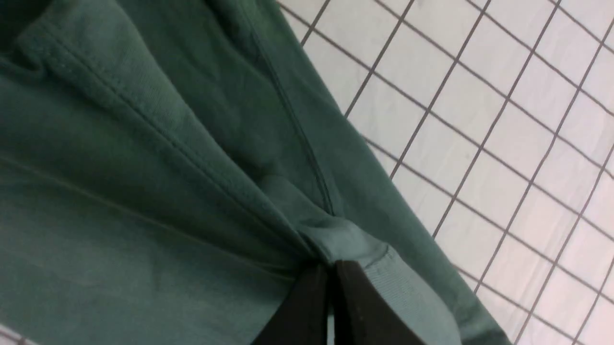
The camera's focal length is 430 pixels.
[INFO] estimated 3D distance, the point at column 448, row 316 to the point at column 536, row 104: 16.5 cm.
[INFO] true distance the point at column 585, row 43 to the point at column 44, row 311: 39.3 cm.
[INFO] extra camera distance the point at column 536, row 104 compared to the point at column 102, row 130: 11.4 cm.
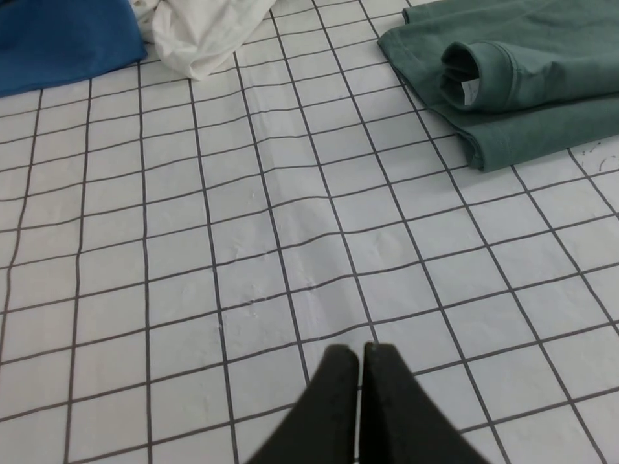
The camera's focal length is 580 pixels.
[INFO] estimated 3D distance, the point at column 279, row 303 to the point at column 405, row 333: 8.7 cm.
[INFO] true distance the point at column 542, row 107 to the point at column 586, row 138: 4.3 cm.
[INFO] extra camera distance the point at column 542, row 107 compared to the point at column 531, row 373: 11.2 cm.
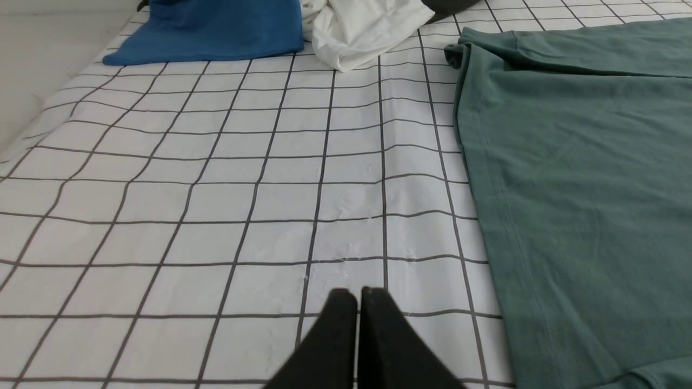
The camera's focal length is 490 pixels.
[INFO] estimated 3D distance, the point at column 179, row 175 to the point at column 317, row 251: 13.9 cm.
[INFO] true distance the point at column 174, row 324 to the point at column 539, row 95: 37.1 cm.
